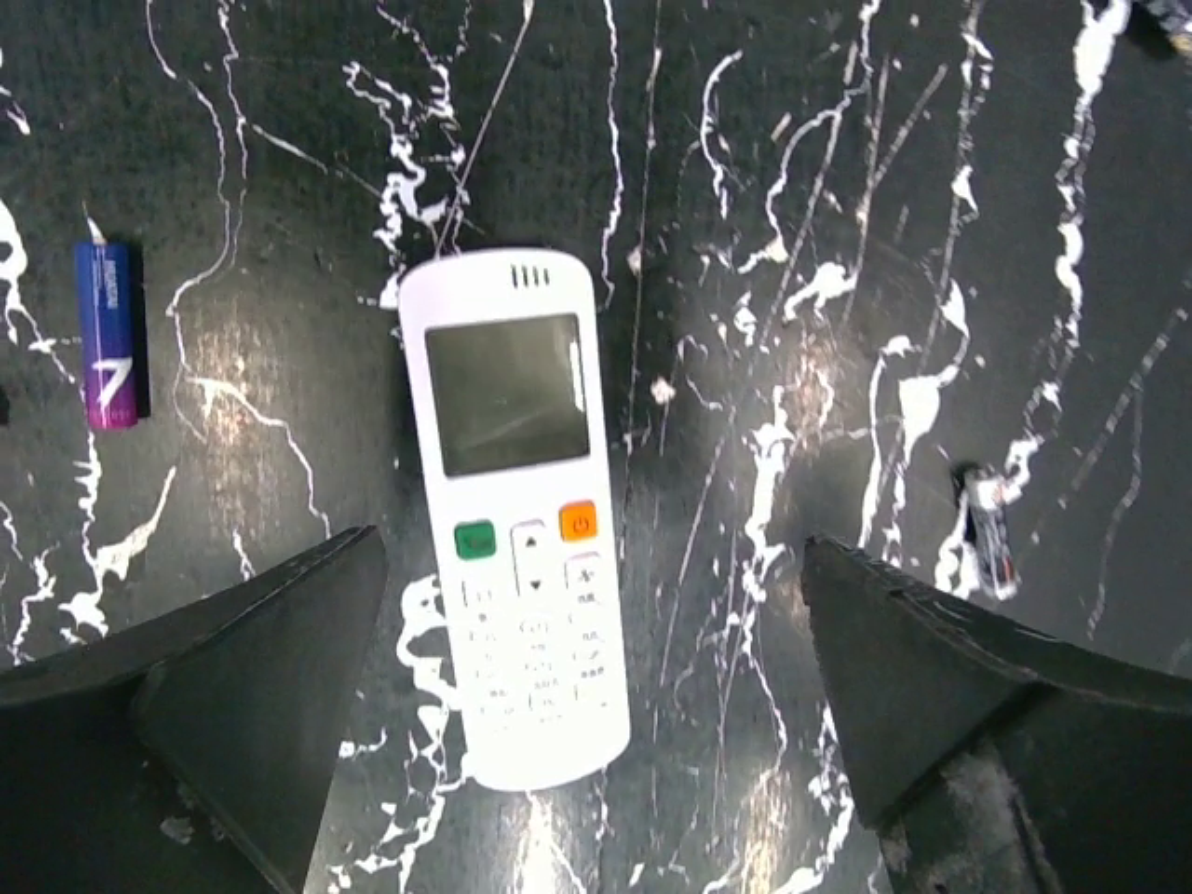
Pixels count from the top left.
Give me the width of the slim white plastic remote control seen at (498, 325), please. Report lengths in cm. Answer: 4.4 centimetres
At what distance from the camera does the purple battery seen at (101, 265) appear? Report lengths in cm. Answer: 16.4 centimetres
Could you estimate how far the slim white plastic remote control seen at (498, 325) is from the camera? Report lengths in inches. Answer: 6.7 inches
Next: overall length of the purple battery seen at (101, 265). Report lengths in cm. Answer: 4.3 centimetres
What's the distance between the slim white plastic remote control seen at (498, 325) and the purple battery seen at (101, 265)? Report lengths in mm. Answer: 91 millimetres
